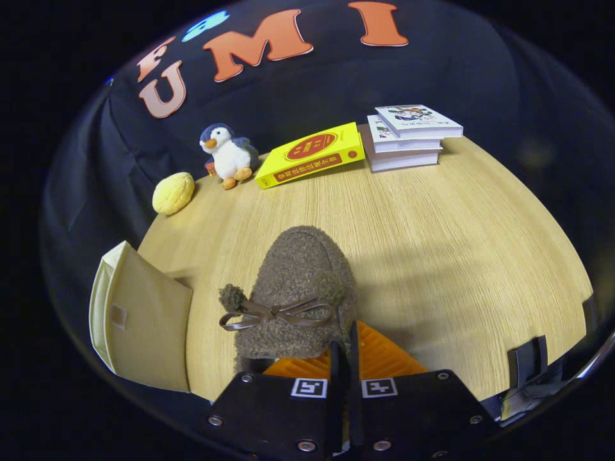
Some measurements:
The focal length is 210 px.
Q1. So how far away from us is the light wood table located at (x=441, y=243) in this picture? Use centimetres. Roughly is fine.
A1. About 25 cm

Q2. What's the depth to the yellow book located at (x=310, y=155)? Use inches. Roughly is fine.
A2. About 17 in

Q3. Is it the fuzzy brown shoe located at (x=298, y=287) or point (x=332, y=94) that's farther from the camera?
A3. Point (x=332, y=94)

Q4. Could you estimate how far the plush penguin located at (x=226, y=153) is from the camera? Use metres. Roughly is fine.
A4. About 0.54 m

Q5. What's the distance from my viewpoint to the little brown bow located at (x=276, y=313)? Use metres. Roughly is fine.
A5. About 0.12 m

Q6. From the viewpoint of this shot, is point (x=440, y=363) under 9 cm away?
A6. No

